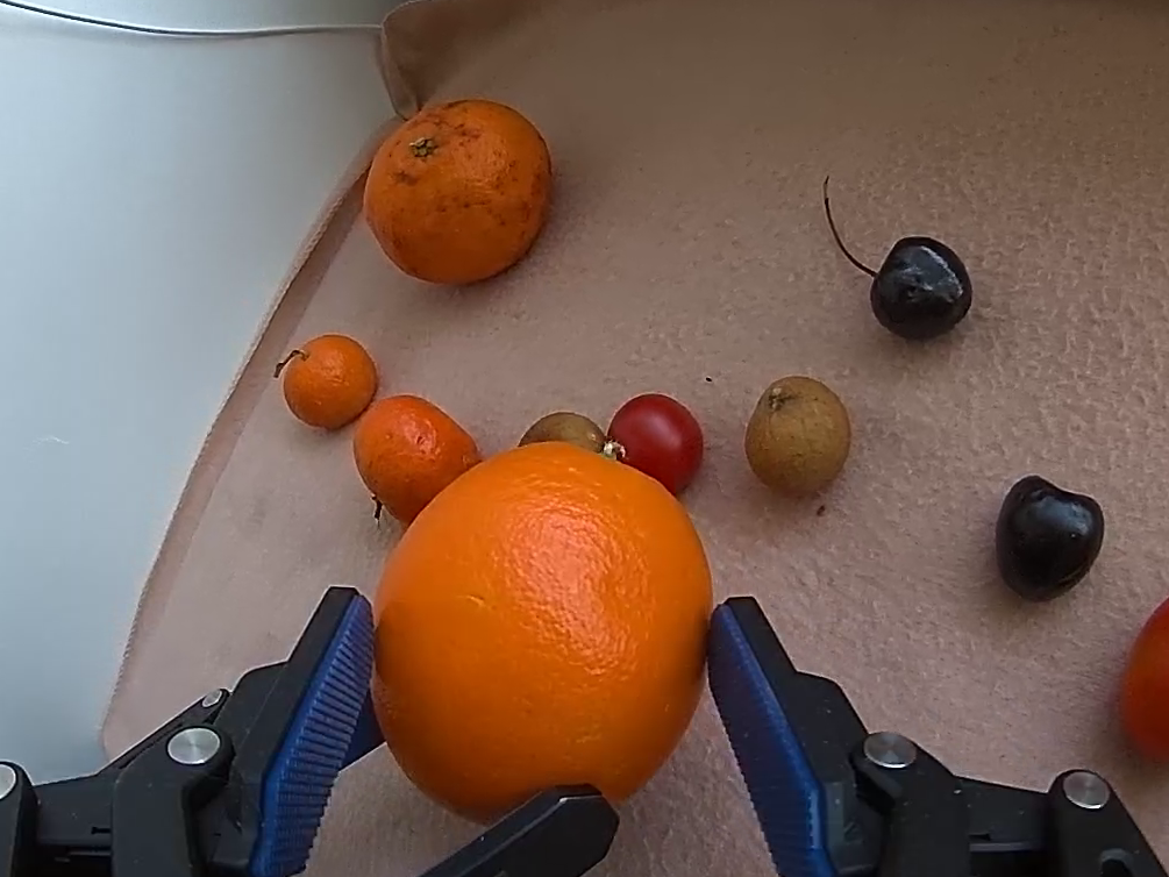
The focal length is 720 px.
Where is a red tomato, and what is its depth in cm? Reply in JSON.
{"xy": [658, 440], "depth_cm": 17.5}
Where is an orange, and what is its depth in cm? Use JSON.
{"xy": [458, 187], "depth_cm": 23.0}
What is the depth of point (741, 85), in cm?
22.4
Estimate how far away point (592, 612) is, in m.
0.11
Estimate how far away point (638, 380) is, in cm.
20.4
